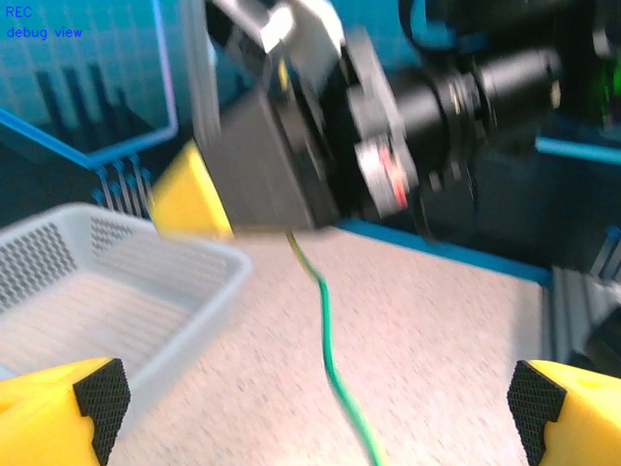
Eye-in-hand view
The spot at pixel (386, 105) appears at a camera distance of 14.2cm.
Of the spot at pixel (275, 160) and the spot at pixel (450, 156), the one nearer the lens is the spot at pixel (275, 160).
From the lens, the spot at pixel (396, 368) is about 49.1cm away.
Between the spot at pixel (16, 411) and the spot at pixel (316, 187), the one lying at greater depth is the spot at pixel (316, 187).
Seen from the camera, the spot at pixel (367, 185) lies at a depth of 14.1cm.
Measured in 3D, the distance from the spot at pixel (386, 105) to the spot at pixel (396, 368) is 41.7cm.
